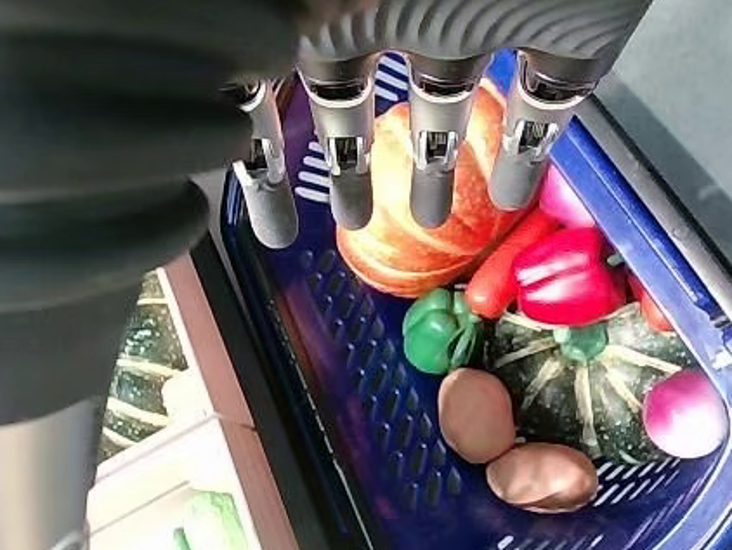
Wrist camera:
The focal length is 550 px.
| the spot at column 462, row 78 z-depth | 132 mm |
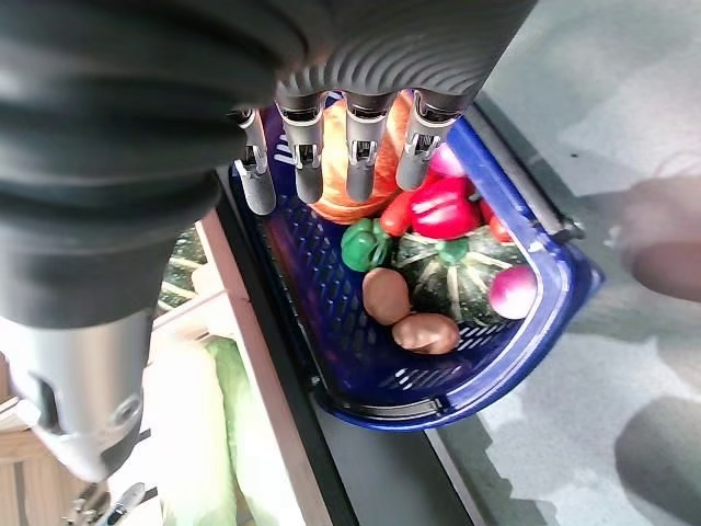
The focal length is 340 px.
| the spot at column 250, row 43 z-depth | 55 mm |
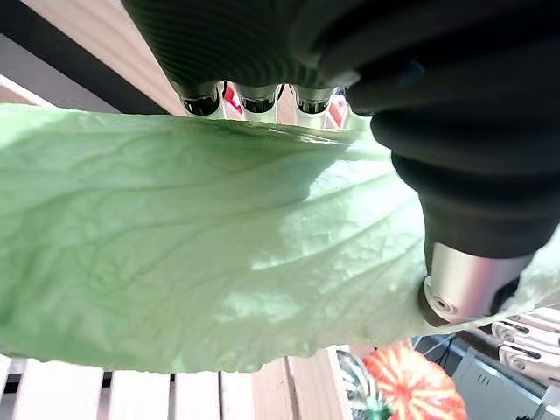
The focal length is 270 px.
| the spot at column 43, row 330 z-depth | 83 mm |
